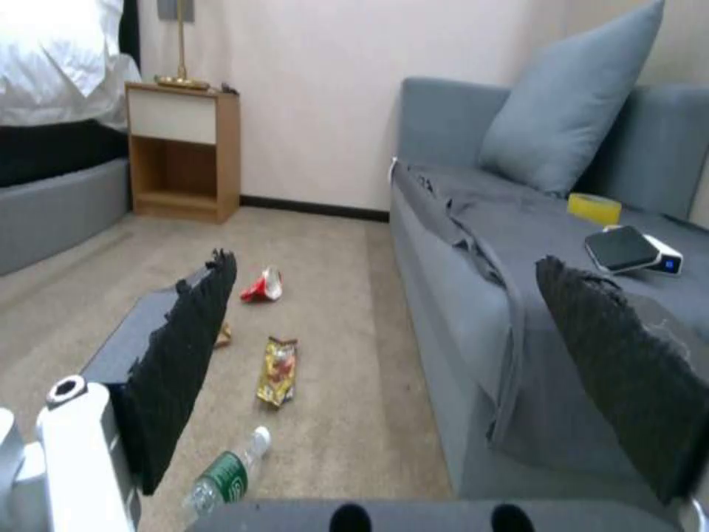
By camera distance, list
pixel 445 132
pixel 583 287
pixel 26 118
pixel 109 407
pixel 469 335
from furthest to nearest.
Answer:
pixel 445 132 → pixel 26 118 → pixel 469 335 → pixel 583 287 → pixel 109 407

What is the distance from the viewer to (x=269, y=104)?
6.117 ft

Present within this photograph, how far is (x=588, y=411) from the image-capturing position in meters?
0.47

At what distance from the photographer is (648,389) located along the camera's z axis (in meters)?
0.08

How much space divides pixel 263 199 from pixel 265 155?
0.18 m

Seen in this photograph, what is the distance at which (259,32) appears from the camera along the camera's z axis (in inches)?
70.43

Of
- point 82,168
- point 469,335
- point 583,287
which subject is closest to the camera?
point 583,287

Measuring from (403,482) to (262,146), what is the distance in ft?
5.23

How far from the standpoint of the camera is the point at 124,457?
6.8 cm

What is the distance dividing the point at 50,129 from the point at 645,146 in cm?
187.9

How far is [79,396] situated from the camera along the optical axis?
64 millimetres

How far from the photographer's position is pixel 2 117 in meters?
1.03

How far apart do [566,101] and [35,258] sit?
1.74 m

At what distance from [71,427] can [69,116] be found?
1.58 metres

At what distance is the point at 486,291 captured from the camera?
1.688 ft

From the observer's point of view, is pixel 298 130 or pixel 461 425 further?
pixel 298 130

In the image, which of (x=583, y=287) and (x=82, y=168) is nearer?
(x=583, y=287)

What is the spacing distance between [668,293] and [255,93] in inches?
70.35

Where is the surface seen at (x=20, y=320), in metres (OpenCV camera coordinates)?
(-0.837, 0.097, 0.894)

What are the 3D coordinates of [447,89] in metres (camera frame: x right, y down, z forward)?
(0.430, -0.635, 1.706)

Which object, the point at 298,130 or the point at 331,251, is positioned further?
the point at 298,130

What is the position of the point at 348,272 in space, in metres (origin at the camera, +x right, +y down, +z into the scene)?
(-0.032, 0.012, 1.378)

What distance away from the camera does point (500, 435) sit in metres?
0.48
